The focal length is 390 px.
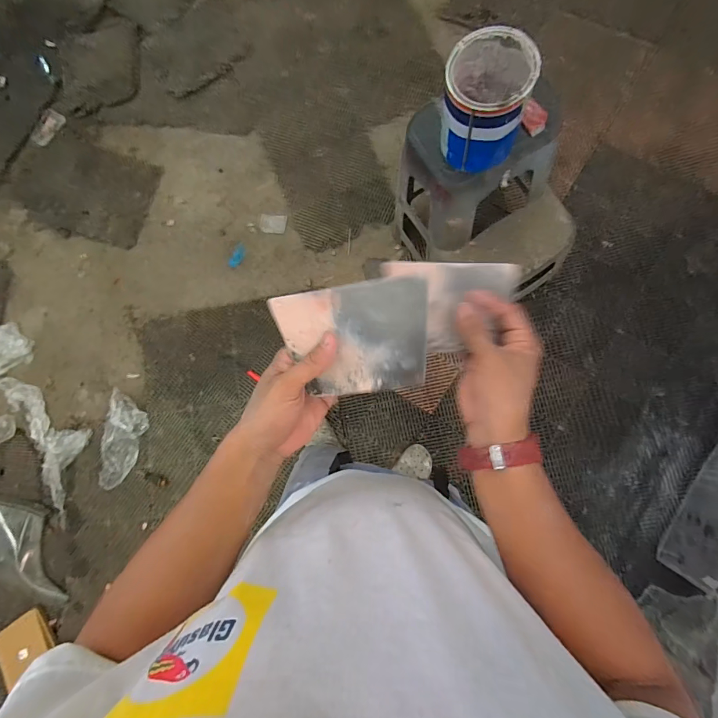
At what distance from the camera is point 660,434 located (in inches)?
51.36

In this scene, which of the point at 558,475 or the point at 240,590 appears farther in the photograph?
the point at 558,475

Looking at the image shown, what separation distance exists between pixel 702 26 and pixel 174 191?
224.0 centimetres

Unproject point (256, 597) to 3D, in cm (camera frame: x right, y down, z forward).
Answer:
(-7.0, 16.2, 26.4)

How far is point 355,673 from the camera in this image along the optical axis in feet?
0.70

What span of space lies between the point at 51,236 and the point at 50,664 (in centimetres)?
194.8

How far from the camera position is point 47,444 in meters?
1.63

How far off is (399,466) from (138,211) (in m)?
1.53

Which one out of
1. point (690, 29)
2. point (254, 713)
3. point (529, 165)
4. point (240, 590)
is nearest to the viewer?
point (254, 713)

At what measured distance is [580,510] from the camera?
51.59 inches

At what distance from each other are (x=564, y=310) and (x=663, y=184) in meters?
0.52

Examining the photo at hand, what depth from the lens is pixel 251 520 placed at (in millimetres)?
381

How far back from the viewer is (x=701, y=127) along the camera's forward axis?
139.8cm

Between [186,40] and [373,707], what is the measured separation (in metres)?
2.29

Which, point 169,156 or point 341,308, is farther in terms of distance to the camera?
point 169,156

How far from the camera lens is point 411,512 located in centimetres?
38.2

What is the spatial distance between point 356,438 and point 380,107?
132.6cm

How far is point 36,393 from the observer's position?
1.66m

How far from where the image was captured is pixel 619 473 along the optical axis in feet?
4.32

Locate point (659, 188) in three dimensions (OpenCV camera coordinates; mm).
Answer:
(1031, -586, 1329)

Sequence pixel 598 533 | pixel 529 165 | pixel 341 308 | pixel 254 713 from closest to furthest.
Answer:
pixel 254 713 < pixel 341 308 < pixel 529 165 < pixel 598 533

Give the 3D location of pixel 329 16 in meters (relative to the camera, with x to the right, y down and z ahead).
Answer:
(-0.123, -1.437, 1.627)

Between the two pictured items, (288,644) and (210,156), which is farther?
(210,156)
